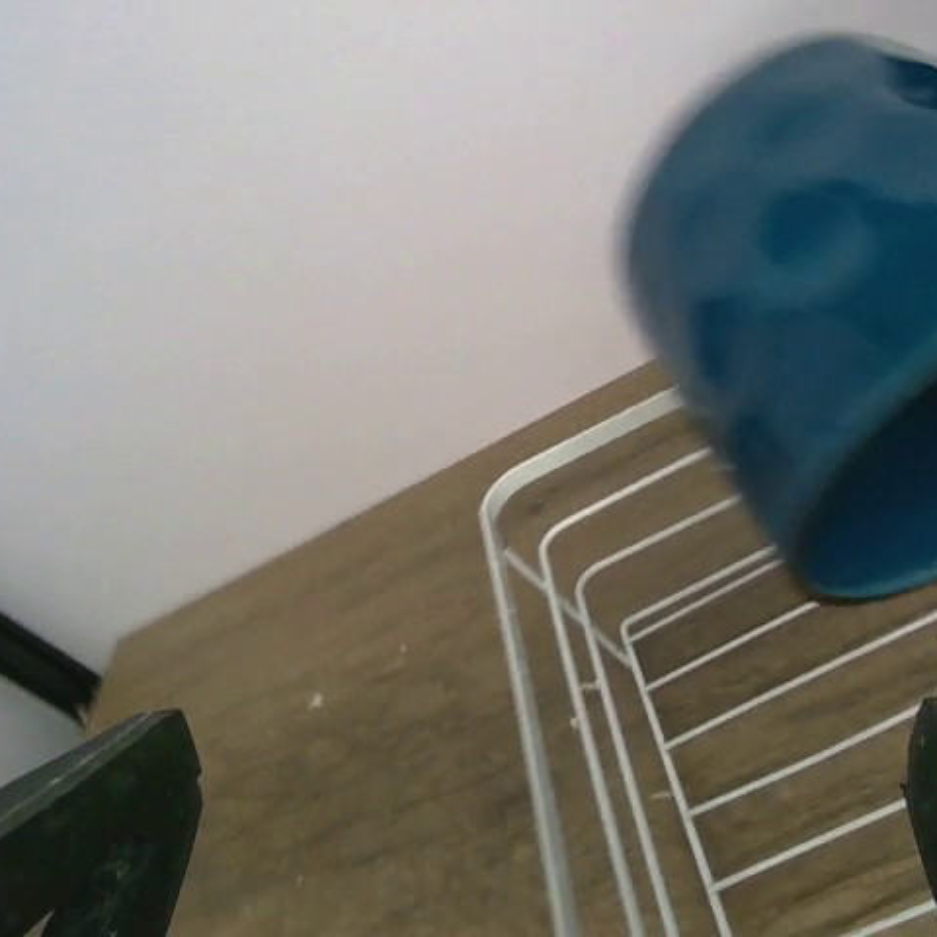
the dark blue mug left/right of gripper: right
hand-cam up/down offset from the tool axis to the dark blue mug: up by 2 in
